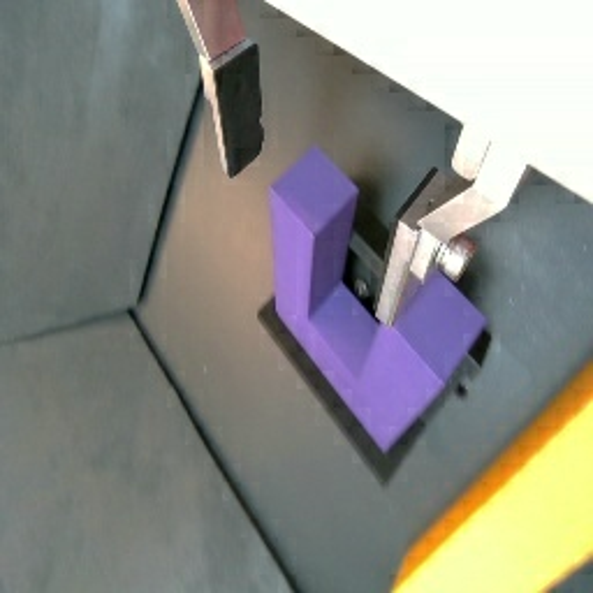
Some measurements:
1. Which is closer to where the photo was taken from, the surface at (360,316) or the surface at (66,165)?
the surface at (360,316)
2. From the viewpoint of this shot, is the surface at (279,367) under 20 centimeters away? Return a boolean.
false
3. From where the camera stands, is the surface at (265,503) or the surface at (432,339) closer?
the surface at (432,339)
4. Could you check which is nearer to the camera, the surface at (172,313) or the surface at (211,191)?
the surface at (211,191)
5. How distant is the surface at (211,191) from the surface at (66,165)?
13.6 centimeters
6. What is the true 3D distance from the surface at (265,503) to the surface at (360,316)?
18.6 centimeters
